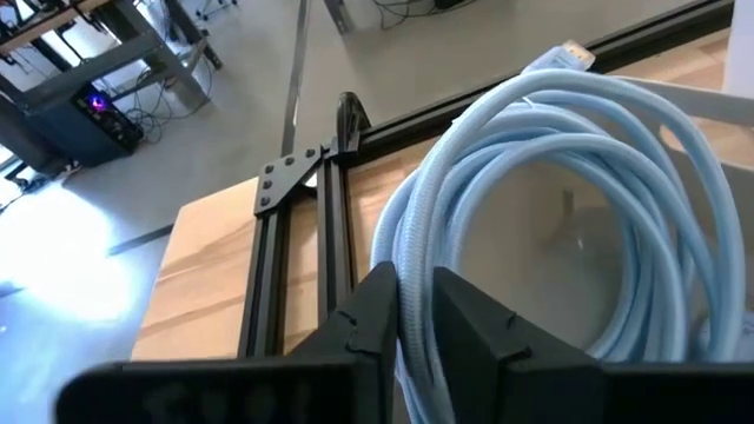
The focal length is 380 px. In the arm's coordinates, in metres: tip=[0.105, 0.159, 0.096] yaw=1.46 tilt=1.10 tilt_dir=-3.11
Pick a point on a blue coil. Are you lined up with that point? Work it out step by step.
Blue coil: pixel (414, 265)
Going straight down, the gripper lands at: (415, 282)
Error right in the picture ≈ 0.001 m
Error up in the picture ≈ 0.002 m
Picture right, in the arm's axes = (cos(yaw), sin(yaw)) = (cos(1.46), sin(1.46)) = (0.111, 0.994)
Picture up, in the arm's axes = (-sin(yaw), cos(yaw)) = (-0.994, 0.111)
Move = error right × picture right + error up × picture up = 0.001 × (0.111, 0.994) + 0.002 × (-0.994, 0.111) = (-0.002, 0.001) m
New position = tip + move = (0.105, 0.159) + (-0.002, 0.001) = (0.103, 0.160) m
Distance to move = √((-0.002)² + 0.001²) = 0.002 m
Lined up (within 0.02 m)? 0.002 < 0.02, so yes
